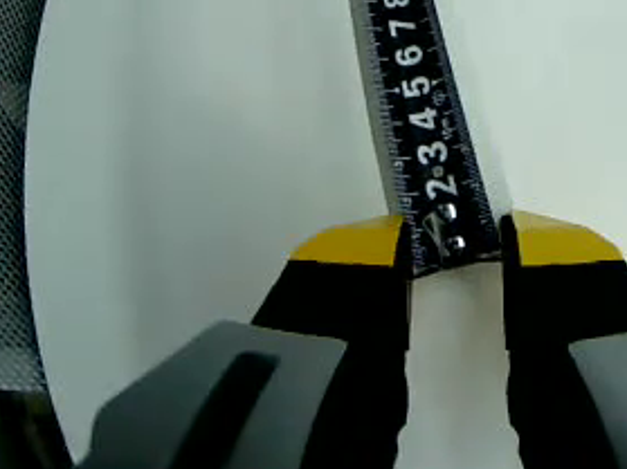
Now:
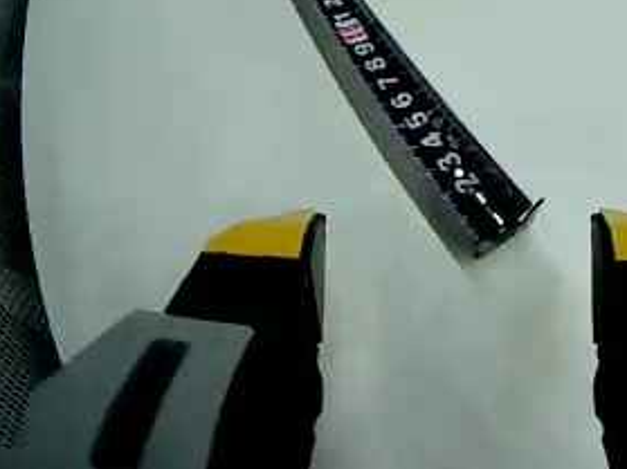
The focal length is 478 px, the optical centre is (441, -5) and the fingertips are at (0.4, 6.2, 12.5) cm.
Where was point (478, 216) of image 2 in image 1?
[436, 234]
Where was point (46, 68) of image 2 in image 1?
out of view
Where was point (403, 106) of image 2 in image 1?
[407, 64]
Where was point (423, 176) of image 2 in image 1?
[394, 162]
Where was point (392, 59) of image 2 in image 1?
out of view
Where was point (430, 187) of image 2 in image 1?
[396, 179]
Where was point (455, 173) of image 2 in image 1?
[433, 170]
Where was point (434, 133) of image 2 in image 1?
[430, 111]
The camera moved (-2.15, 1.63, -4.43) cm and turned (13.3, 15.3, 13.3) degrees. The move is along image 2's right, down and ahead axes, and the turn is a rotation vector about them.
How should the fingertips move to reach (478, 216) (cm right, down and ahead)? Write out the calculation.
Same point in image 1: (436, 234)
Lens distortion: significant, but it mostly cancels in the depth
Without the rotation = (436, 234) rotated by (-13.3, -15.3, -13.3) degrees = (376, 412)
Shift in y = 412 - 216 = 196 px
Pixels from centre = 412 - (-5) = 417 px
Depth = (focal length * move down - pixels from centre * move ahead) / shift = (478 * 1.63 - 417 * (-4.43)) / 196 = (779.14 - (-1847.31)) / 196 = 2626.45 / 196 = 13.4 cm
Right of the camera ~ 1.1 cm
Down from the camera ~ 6.7 cm
Offset = (right, down, depth) - fingertips = (1.1, 6.7, 13.4) - (0.4, 6.2, 12.5) = (0.7, 0.5, 0.9) cm
Between the fingers? maybe
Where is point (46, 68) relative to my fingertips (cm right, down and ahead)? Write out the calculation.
Same point in image 1: out of view, so can't triangulate
Depth ~ 18.4 cm
Right of the camera ~ -20.7 cm
Down from the camera ~ 3.8 cm
Offset = (right, down, depth) - fingertips = (-20.7, 3.8, 18.4) - (0.4, 6.2, 12.5) = (-21.1, -2.4, 5.9) cm
Between the fingers? no
